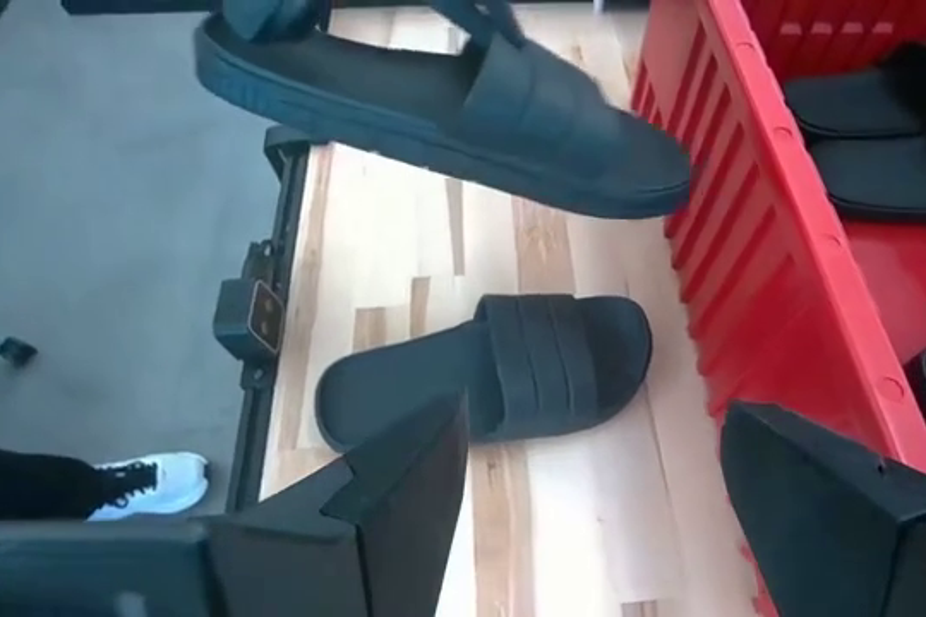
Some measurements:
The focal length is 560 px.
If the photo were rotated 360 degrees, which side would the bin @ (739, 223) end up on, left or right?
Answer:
right
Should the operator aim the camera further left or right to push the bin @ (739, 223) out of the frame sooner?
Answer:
left
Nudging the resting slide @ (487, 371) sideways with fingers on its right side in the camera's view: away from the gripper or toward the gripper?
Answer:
away from the gripper
